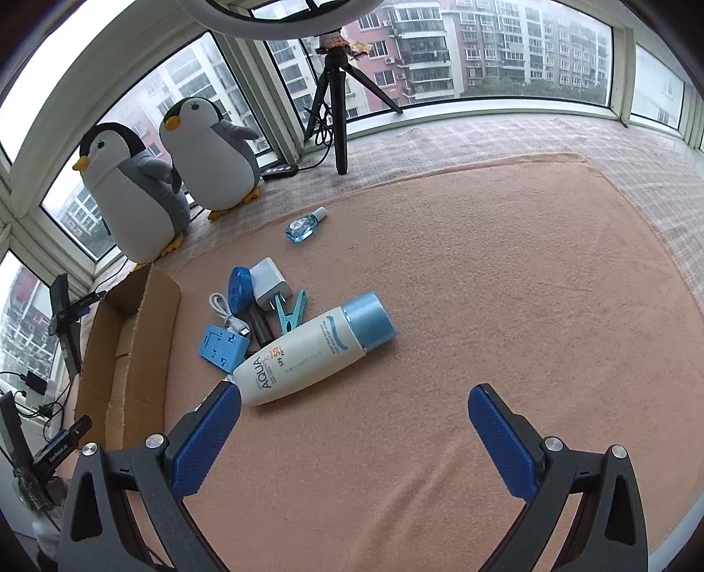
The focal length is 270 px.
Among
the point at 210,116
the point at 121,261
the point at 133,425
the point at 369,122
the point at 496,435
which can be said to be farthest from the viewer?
the point at 121,261

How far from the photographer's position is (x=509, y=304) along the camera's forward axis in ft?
0.674

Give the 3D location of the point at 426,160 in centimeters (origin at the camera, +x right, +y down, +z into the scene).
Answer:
(10.5, -20.9, 34.1)

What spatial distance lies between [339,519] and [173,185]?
514 mm

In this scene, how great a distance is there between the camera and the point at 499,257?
23.0cm

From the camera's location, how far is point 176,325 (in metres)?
0.302

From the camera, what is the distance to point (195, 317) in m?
0.298

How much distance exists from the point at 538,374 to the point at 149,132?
0.667 metres

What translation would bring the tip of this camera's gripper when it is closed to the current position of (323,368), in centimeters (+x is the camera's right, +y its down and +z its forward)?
(-2.4, 1.1, 7.4)

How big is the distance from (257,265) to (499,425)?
10.40 inches

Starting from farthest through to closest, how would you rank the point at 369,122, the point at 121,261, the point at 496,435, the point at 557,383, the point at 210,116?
the point at 121,261 > the point at 369,122 > the point at 210,116 > the point at 557,383 > the point at 496,435

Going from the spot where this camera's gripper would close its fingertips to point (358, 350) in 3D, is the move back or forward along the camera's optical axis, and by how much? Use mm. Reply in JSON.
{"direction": "forward", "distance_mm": 74}

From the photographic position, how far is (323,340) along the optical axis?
203mm

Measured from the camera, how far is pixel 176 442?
63 mm

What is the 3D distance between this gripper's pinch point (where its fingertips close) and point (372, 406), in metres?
0.079

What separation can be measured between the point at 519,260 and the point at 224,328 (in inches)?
12.23

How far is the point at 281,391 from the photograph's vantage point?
205 millimetres

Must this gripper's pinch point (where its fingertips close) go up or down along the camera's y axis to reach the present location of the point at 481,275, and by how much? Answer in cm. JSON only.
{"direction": "up", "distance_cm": 6.4}

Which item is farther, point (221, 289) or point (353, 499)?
point (221, 289)

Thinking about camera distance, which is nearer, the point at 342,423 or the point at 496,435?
the point at 496,435

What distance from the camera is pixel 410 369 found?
20.3 cm

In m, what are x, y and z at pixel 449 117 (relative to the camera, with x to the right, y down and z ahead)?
(0.182, -0.356, 0.400)

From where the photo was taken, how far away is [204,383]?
246mm

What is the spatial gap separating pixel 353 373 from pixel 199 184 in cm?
37.1

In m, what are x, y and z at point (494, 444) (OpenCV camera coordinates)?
(0.051, 0.049, 0.079)

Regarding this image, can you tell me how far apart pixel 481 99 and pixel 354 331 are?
0.543 meters

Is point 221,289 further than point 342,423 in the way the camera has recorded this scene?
Yes
